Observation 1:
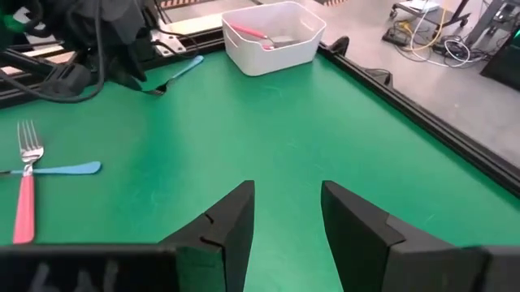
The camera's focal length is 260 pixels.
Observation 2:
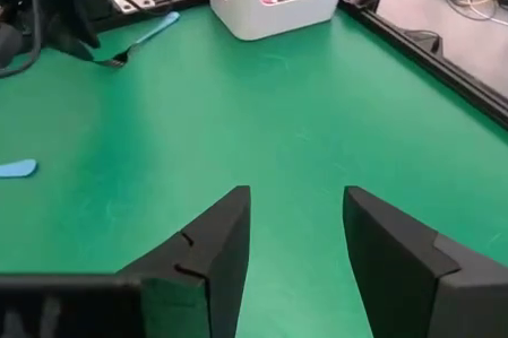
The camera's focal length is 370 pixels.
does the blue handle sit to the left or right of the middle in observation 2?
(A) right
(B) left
B
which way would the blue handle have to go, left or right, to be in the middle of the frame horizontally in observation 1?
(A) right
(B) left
A
